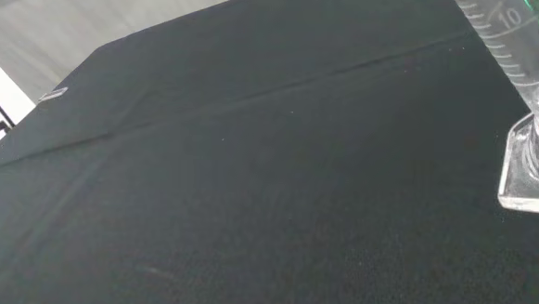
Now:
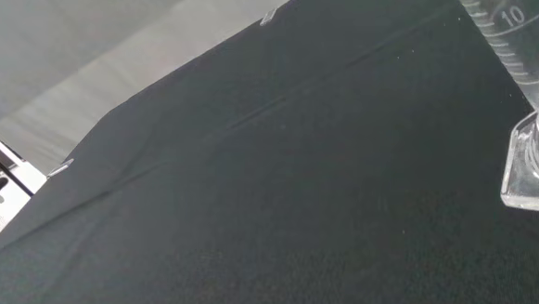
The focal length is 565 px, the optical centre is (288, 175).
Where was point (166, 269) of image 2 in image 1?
[178, 224]
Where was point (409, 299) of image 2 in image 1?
[397, 292]
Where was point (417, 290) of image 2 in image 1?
[404, 286]
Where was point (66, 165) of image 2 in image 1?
[60, 92]
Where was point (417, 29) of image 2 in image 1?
[425, 46]
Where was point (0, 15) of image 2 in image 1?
out of view
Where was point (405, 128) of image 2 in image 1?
[406, 143]
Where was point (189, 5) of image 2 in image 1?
out of view
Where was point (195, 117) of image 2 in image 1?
[200, 77]
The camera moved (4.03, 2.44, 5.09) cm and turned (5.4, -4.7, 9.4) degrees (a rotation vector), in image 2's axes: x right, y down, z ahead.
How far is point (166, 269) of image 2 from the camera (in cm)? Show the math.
Match in image 1: (178, 224)
Lens distortion: small
With the camera's turn undone = (178, 224) rotated by (-5.4, 4.7, -9.4) degrees = (238, 291)
Disparity in x = 238 - 166 = 72 px
Pixels from centre = 238 - 288 = -50 px
Depth = (focal length * move right - pixels from centre * move ahead) / disparity = (565 * 4.03 - (-50) * 5.09) / 72 = (2276.95 - (-254.5)) / 72 = 2531.45 / 72 = 35.2 cm
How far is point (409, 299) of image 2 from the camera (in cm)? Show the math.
Match in image 1: (397, 292)
Lens distortion: small
With the camera's turn undone = (397, 292) rotated by (-5.4, 4.7, -9.4) degrees = (472, 327)
Disparity in x = 472 - 409 = 63 px
Pixels from centre = 472 - 288 = 184 px
Depth = (focal length * move right - pixels from centre * move ahead) / disparity = (565 * 4.03 - 184 * 5.09) / 63 = (2276.95 - 936.56) / 63 = 1340.39 / 63 = 21.3 cm
